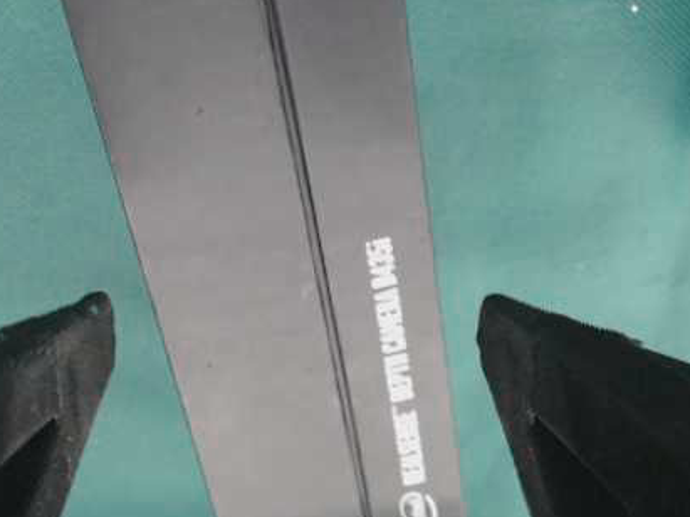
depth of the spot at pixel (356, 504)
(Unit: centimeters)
I'd say 21.5 centimeters.
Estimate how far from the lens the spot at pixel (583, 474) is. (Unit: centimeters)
Estimated at 13.7 centimeters.
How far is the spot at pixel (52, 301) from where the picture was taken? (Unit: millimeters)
291 millimeters, roughly.
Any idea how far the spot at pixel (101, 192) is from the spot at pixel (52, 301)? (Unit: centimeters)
Estimated: 3.7 centimeters.
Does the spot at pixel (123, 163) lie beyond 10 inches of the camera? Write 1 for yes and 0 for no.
0
